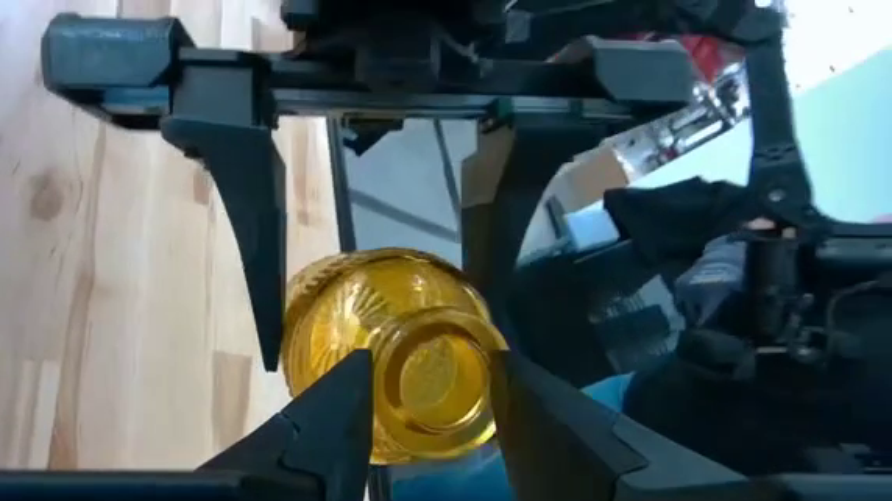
fingertip-to-yellow vase near (387, 302) lateral offset: Left: 1.2 cm.
the yellow vase near (387, 302) depth along approach from fingertips: 2.2 cm.
tool-frame up/down offset to the yellow vase near (387, 302): Up: 0.8 cm.
